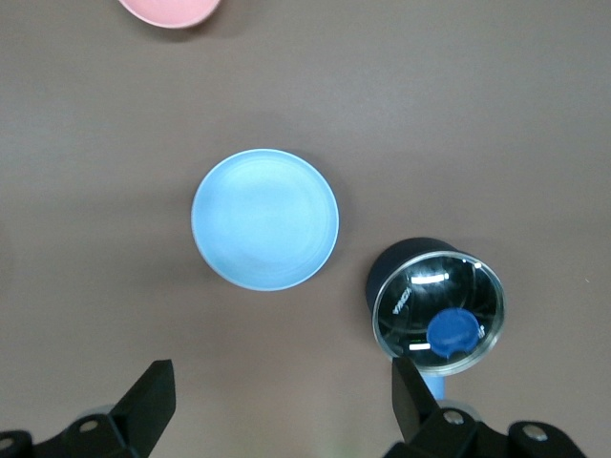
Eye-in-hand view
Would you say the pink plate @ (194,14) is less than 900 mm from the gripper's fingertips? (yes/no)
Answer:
yes
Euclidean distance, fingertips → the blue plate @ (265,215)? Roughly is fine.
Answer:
0.37 m
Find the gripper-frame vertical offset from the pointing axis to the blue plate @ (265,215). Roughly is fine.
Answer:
up 0.04 m
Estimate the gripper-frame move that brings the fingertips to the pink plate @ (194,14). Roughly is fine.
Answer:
left 0.12 m, up 0.29 m, forward 0.32 m
